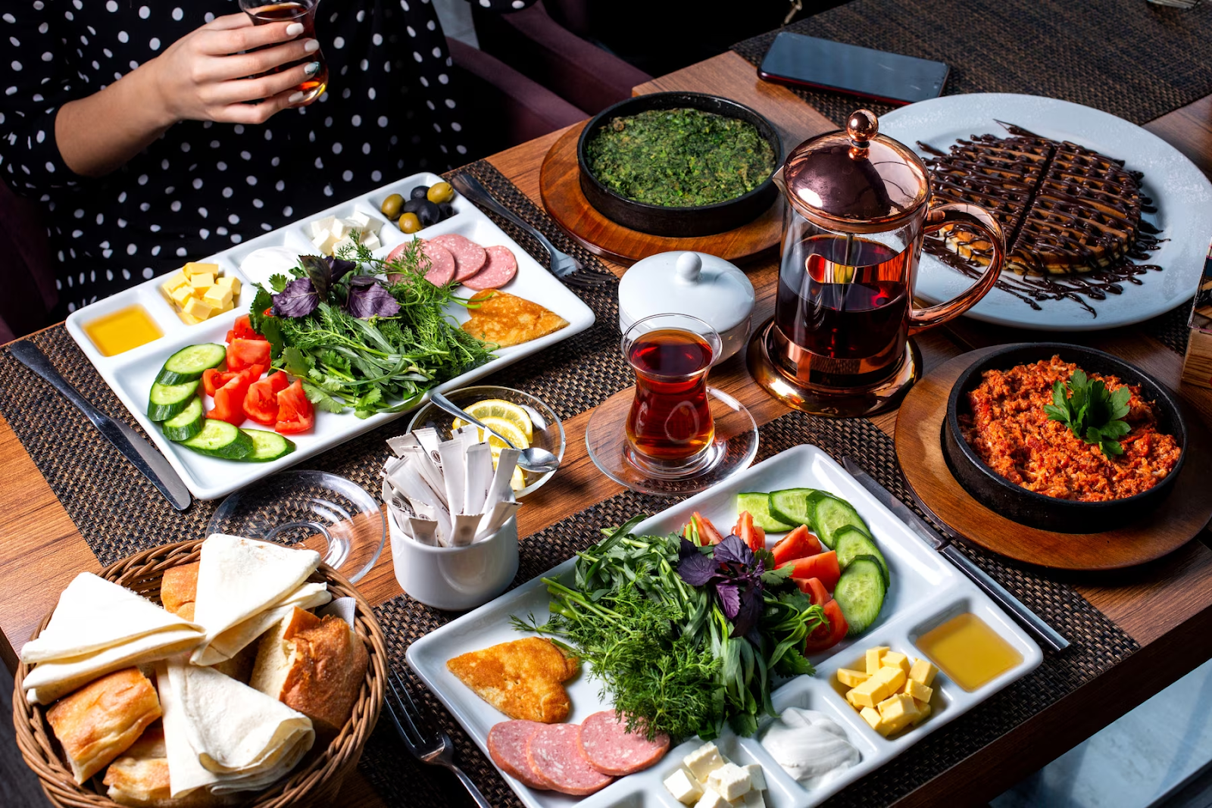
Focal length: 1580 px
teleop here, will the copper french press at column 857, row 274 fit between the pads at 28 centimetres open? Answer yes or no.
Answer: Yes.
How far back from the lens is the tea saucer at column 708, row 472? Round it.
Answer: 105 centimetres.
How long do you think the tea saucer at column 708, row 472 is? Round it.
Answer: 12 centimetres.
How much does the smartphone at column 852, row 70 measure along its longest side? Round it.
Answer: 16 centimetres.
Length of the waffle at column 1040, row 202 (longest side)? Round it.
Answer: 16 centimetres.
